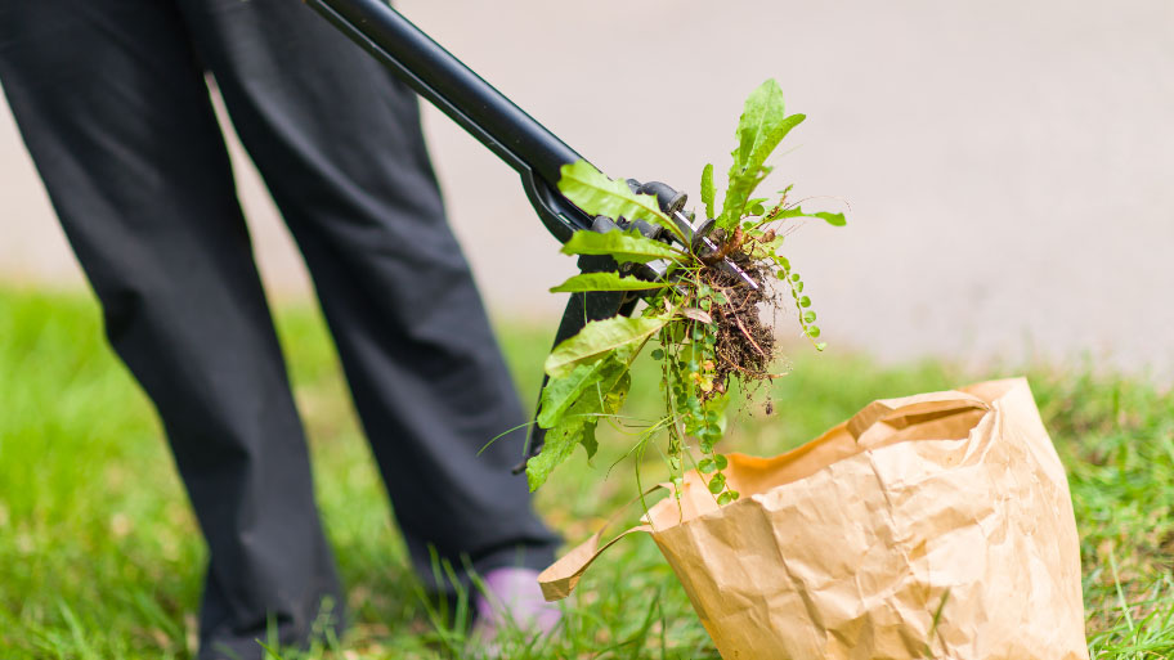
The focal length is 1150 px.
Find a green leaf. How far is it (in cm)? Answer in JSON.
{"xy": [754, 147], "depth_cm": 81.7}
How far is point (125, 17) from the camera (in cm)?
106.5
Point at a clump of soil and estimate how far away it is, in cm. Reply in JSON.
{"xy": [740, 317], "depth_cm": 82.0}
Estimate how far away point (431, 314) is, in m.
1.185
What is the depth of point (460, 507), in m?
1.218
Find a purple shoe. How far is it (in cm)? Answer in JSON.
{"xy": [512, 606], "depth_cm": 117.4}
